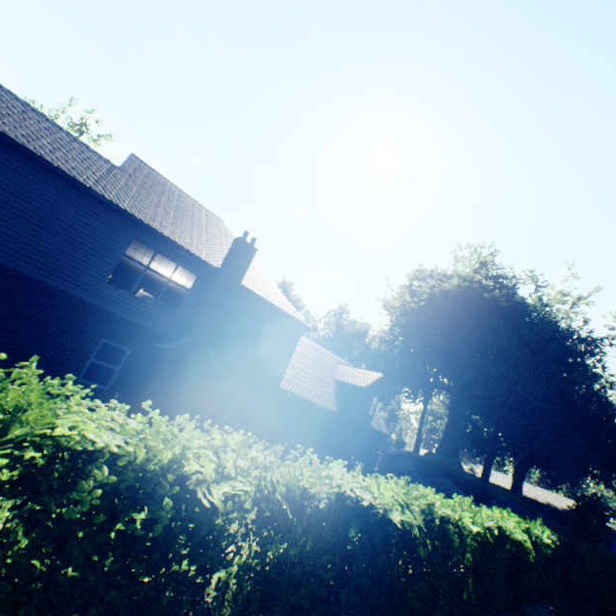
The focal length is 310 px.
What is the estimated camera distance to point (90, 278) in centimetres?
1088

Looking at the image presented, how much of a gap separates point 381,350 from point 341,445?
4371cm

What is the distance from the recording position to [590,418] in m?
43.3

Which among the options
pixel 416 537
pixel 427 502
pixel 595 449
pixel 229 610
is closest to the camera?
pixel 229 610

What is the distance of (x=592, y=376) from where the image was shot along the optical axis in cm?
3068

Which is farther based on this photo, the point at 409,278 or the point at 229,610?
the point at 409,278

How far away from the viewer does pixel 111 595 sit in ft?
9.43

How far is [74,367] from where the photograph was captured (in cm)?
1065

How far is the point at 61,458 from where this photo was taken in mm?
2731

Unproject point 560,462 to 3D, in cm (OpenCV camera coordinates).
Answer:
(3932, 2401, 4853)

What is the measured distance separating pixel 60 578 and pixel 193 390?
401 inches

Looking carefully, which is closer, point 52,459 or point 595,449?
point 52,459

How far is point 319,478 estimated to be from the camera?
4.79m

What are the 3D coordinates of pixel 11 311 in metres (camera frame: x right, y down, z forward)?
(-9.11, 0.13, 9.62)

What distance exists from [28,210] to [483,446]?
61510 mm

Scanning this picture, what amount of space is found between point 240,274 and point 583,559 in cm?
2043

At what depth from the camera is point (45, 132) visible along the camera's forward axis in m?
11.1

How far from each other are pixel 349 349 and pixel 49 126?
5886cm

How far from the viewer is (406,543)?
20.4 feet

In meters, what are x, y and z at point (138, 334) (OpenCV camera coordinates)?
(-6.43, 1.01, 11.86)

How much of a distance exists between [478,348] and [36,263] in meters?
42.5

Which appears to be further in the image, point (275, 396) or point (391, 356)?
point (391, 356)

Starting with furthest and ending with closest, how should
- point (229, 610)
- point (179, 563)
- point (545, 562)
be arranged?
point (545, 562)
point (229, 610)
point (179, 563)
